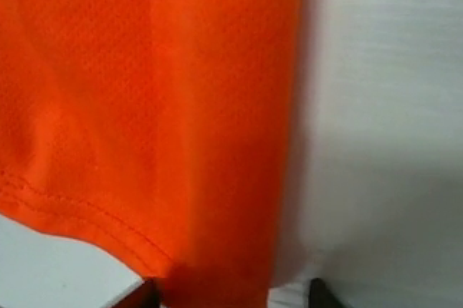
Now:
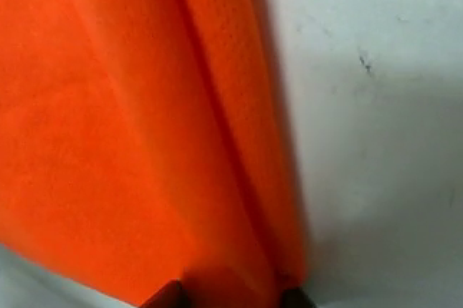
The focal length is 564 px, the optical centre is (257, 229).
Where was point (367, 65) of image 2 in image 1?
moved
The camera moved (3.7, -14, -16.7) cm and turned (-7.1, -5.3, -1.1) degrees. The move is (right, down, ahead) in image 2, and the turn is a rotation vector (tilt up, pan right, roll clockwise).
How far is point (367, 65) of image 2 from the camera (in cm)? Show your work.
Match in image 1: it moved, so can't triangulate
Depth by eye ≈ 8.3 cm
